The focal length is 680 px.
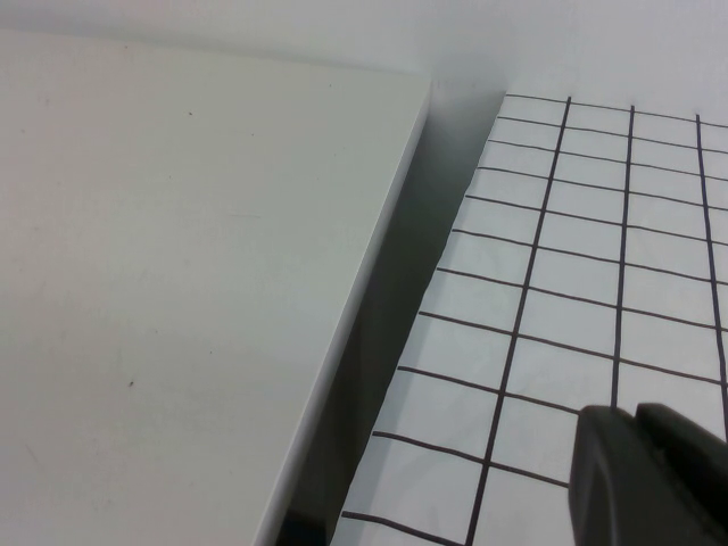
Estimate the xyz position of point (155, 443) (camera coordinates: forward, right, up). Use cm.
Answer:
(29.2, -8.9, -7.2)

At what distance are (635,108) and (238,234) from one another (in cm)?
33.5

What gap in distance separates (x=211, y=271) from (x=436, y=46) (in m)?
0.30

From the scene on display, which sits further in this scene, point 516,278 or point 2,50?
point 2,50

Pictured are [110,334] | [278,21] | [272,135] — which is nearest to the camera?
[110,334]

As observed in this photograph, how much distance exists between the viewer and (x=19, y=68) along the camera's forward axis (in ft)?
1.98

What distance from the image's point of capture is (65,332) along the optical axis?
34.5cm

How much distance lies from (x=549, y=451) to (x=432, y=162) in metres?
0.39

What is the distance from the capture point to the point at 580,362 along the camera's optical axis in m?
0.33

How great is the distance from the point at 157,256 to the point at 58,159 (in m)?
0.15

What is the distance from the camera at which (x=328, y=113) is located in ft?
1.77

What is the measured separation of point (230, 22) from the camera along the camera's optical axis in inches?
24.18

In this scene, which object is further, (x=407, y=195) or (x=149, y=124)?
(x=407, y=195)

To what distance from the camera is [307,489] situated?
30.6cm

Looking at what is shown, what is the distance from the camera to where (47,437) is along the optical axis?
0.967 feet

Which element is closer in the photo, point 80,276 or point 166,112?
point 80,276

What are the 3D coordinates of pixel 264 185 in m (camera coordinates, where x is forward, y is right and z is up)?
(0.457, -0.068, 0.060)

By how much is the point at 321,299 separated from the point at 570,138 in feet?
0.83

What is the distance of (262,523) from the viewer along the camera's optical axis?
262mm

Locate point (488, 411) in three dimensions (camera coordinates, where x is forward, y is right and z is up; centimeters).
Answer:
(30.5, 5.5, -6.1)

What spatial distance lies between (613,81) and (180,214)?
1.150ft

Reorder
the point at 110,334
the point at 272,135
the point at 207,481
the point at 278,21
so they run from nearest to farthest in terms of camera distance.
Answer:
the point at 207,481, the point at 110,334, the point at 272,135, the point at 278,21

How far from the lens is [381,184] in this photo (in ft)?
1.51
